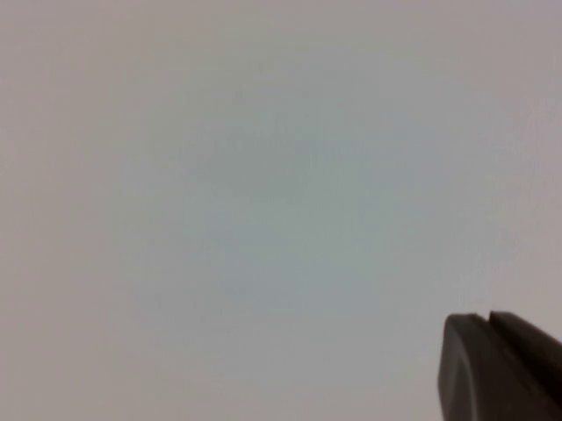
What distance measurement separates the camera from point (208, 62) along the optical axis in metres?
0.362

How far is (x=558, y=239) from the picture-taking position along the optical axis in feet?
1.249

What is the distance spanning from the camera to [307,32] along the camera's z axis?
35.8 centimetres

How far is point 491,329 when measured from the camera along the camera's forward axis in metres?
0.102

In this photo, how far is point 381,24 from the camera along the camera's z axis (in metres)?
0.357

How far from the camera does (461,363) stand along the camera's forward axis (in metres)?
0.099

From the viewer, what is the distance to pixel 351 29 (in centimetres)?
35.7

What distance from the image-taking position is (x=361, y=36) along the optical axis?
1.174 feet

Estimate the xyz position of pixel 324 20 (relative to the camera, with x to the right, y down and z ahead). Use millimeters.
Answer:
(31, -132, 357)

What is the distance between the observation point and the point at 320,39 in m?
0.358
